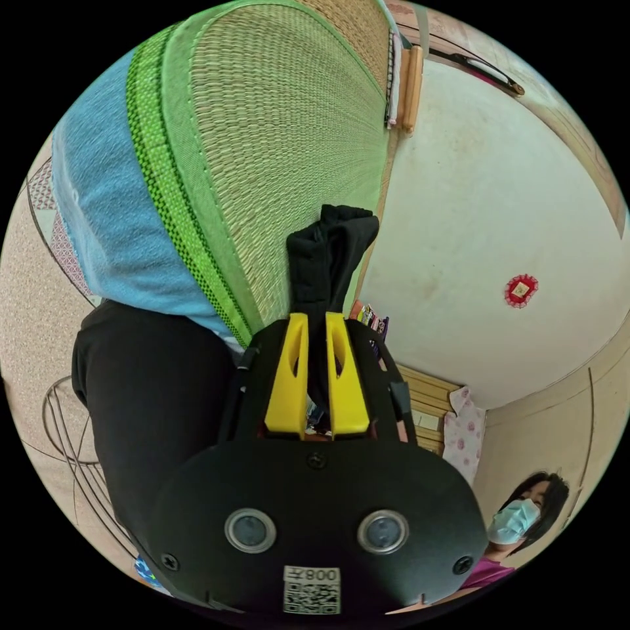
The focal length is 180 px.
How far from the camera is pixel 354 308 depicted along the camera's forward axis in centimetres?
209.7

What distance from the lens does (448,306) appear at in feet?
5.917

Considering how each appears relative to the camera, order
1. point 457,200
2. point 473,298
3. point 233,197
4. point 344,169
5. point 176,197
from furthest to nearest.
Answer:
point 473,298
point 457,200
point 344,169
point 233,197
point 176,197

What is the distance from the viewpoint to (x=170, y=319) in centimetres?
23.1

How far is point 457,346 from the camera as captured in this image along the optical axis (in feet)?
7.270

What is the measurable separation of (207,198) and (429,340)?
288.9 centimetres

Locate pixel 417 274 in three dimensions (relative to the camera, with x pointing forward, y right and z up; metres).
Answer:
(1.714, 1.034, 0.488)

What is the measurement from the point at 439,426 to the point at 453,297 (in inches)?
99.13

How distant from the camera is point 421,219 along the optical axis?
1.279 m

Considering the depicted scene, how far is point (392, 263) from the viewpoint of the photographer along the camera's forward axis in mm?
1755

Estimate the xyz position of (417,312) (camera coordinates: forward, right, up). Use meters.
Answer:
(2.108, 1.237, 0.122)

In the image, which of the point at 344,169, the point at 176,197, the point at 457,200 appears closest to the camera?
the point at 176,197

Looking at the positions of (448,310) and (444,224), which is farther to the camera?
(448,310)

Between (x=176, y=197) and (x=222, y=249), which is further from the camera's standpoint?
(x=222, y=249)

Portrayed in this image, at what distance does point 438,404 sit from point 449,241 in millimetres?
2953

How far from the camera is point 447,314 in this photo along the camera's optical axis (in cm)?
189.3

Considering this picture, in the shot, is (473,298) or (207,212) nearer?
(207,212)

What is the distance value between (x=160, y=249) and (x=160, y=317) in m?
0.126

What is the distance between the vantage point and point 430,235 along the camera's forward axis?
1.345 metres

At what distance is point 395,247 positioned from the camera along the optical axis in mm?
1606

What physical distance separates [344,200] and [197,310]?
516 millimetres

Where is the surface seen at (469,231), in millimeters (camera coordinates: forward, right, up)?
(1121, 1274, 759)

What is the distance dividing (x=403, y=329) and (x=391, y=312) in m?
0.398
